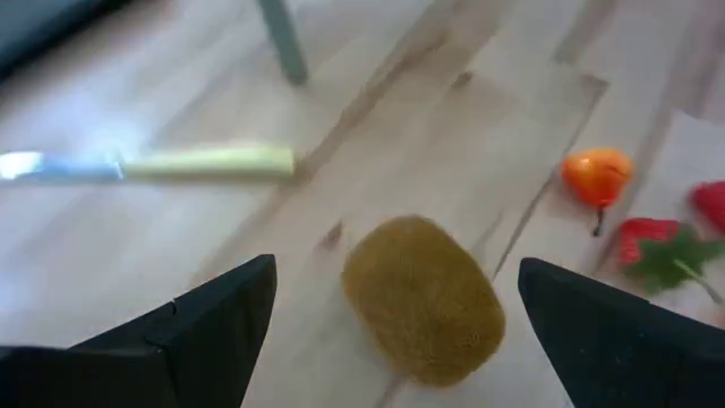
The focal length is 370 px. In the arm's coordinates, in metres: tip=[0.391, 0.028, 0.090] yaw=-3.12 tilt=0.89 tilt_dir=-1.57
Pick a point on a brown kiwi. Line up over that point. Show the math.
Brown kiwi: pixel (423, 297)
Going straight down, the gripper lands at: (389, 305)
Gap right in the image ≈ 0.013 m
Gap up in the image ≈ 0.002 m
Image right, in the arm's axes = (cos(yaw), sin(yaw)) = (cos(-3.12), sin(-3.12)) = (-1.000, -0.022)
Image up, in the arm's axes = (-sin(yaw), cos(yaw)) = (0.022, -1.000)
Move = gap right × image right + gap up × image up = 0.013 × (-1.000, -0.022) + 0.002 × (0.022, -1.000) = (-0.013, -0.002) m
Target = tip + move = (0.391, 0.028) + (-0.013, -0.002) = (0.378, 0.026) m
Distance to move = √((-0.013)² + (-0.002)²) = 0.013 m
Already lined up (within 0.02 m)? 0.013 < 0.02, so yes
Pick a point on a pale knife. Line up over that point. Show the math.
Pale knife: pixel (153, 167)
Going straight down, the gripper lands at: (389, 305)
Gap right in the image ≈ -0.138 m
Gap up in the image ≈ 0.095 m
Image right, in the arm's axes = (cos(yaw), sin(yaw)) = (cos(-3.12), sin(-3.12)) = (-1.000, -0.022)
Image up, in the arm's axes = (-sin(yaw), cos(yaw)) = (0.022, -1.000)
Move = gap right × image right + gap up × image up = -0.138 × (-1.000, -0.022) + 0.095 × (0.022, -1.000) = (0.140, -0.092) m
Target = tip + move = (0.391, 0.028) + (0.140, -0.092) = (0.531, -0.064) m
Distance to move = √(0.140² + (-0.092)²) = 0.168 m
Already lined up (within 0.02 m)? 0.168 ≥ 0.02, so no
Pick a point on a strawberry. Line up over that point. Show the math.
Strawberry: pixel (649, 243)
Going straight down, the gripper lands at: (389, 305)
Gap right in the image ≈ 0.124 m
Gap up in the image ≈ 0.033 m
Image right, in the arm's axes = (cos(yaw), sin(yaw)) = (cos(-3.12), sin(-3.12)) = (-1.000, -0.022)
Image up, in the arm's axes = (-sin(yaw), cos(yaw)) = (0.022, -1.000)
Move = gap right × image right + gap up × image up = 0.124 × (-1.000, -0.022) + 0.033 × (0.022, -1.000) = (-0.123, -0.036) m
Target = tip + move = (0.391, 0.028) + (-0.123, -0.036) = (0.268, -0.008) m
Distance to move = √((-0.123)² + (-0.036)²) = 0.128 m
Already lined up (within 0.02 m)? 0.128 ≥ 0.02, so no
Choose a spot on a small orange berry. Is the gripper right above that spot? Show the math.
Small orange berry: pixel (598, 176)
Going straight down, the gripper lands at: (389, 305)
Gap right in the image ≈ 0.113 m
Gap up in the image ≈ 0.072 m
Image right, in the arm's axes = (cos(yaw), sin(yaw)) = (cos(-3.12), sin(-3.12)) = (-1.000, -0.022)
Image up, in the arm's axes = (-sin(yaw), cos(yaw)) = (0.022, -1.000)
Move = gap right × image right + gap up × image up = 0.113 × (-1.000, -0.022) + 0.072 × (0.022, -1.000) = (-0.111, -0.074) m
Target = tip + move = (0.391, 0.028) + (-0.111, -0.074) = (0.280, -0.046) m
Distance to move = √((-0.111)² + (-0.074)²) = 0.133 m
Lined up (within 0.02 m)? 0.133 ≥ 0.02, so no
